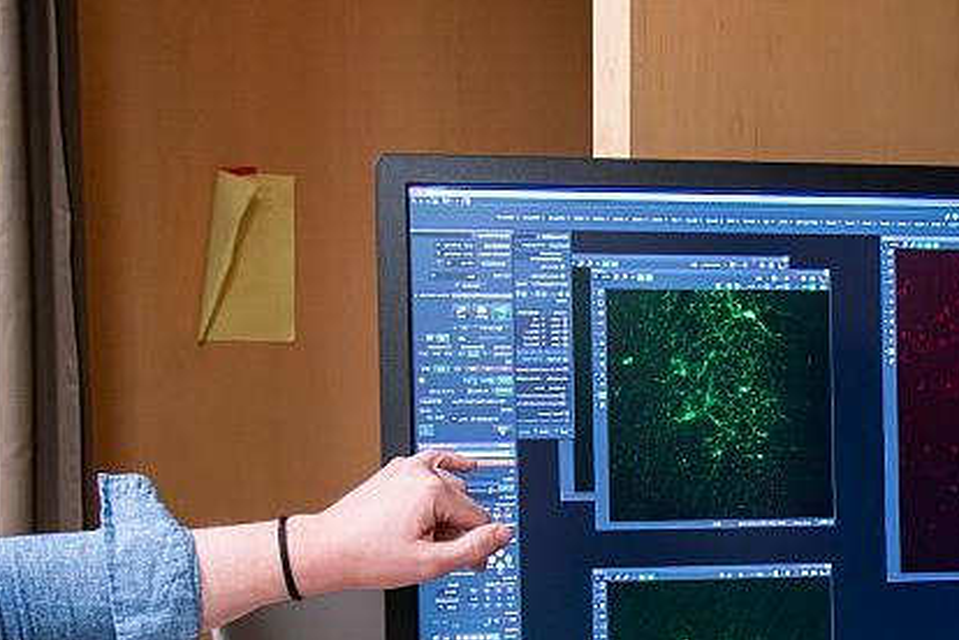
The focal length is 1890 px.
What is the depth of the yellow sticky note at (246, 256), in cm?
302.3
